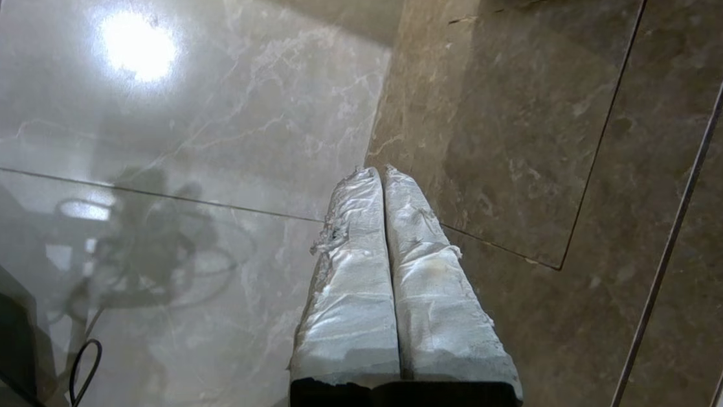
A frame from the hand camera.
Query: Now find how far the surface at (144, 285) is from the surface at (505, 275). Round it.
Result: 0.55 m
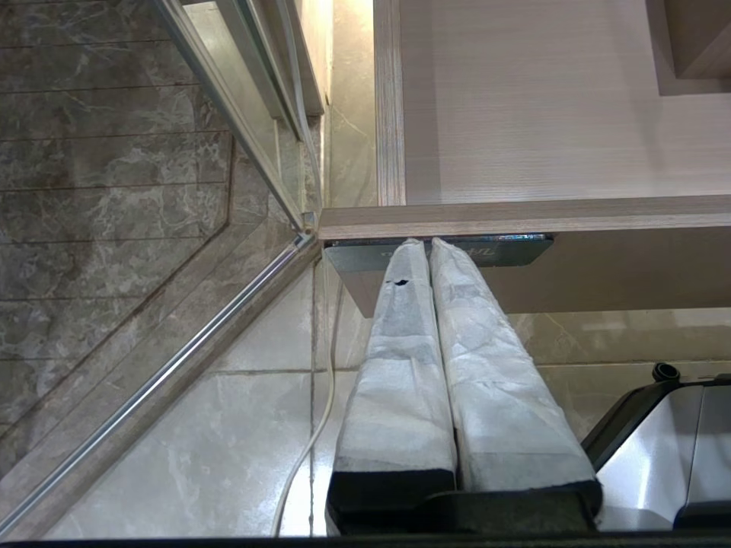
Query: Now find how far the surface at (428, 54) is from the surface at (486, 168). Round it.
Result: 0.13 m
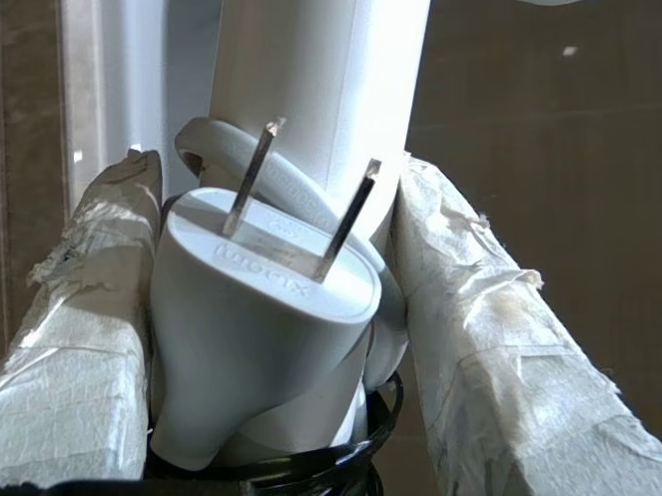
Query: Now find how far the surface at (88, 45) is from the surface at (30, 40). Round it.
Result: 0.04 m
